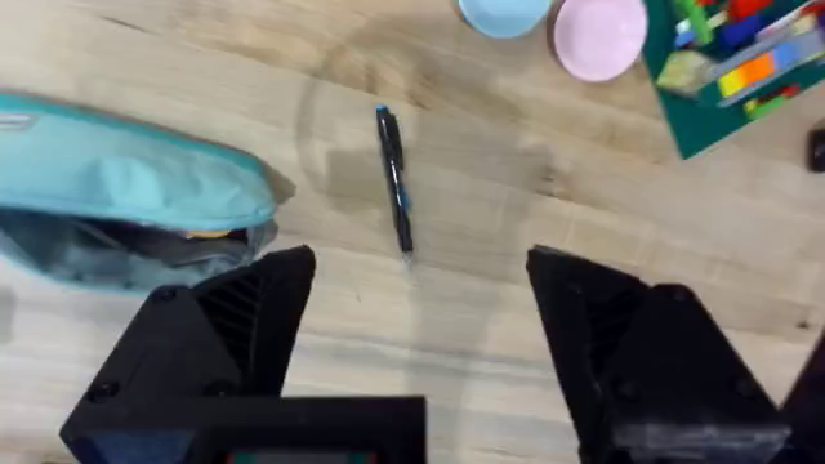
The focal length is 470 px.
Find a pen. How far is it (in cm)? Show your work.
Position in the image: (395, 195)
Edge pixels: (383, 105), (410, 256)
Span in the image = √((410 - 383)² + (256 - 105)²) = 153 px
True span ≈ 13.2 cm
Distance = focal length · true span / span in the image = 470 · 13.2 / 153 = 40.5 cm
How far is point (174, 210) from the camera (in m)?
0.31
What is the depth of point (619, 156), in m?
0.43
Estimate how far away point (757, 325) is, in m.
0.51
